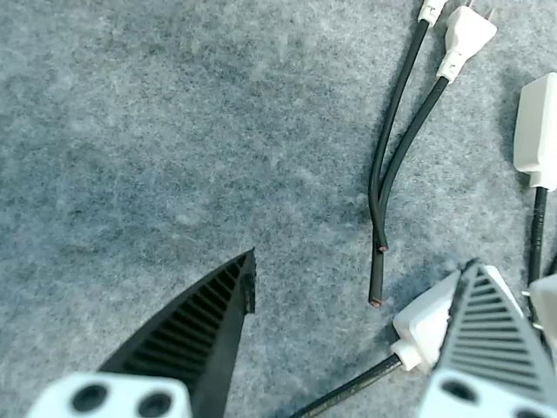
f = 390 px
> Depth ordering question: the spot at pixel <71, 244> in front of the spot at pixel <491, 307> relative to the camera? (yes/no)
No
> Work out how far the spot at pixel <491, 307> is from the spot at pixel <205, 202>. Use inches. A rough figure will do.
About 7 in
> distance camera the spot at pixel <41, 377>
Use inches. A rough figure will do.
About 9 in
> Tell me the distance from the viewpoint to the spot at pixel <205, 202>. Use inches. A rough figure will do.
About 10 in
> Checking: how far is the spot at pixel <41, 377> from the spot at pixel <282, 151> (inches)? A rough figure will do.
About 8 in
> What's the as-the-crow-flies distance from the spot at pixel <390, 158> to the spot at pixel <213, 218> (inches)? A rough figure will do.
About 5 in
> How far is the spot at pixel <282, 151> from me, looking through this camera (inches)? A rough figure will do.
About 10 in
